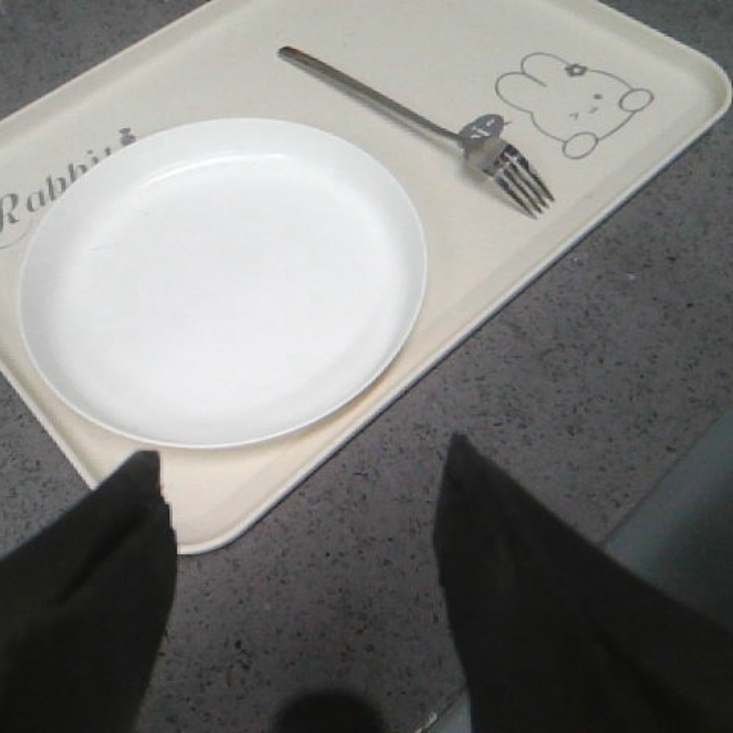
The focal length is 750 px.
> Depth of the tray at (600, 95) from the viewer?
Around 40.6 cm.
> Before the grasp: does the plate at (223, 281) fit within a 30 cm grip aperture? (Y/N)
Y.
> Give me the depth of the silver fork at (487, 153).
Around 36.9 cm.
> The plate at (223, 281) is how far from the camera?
Around 35.3 cm.
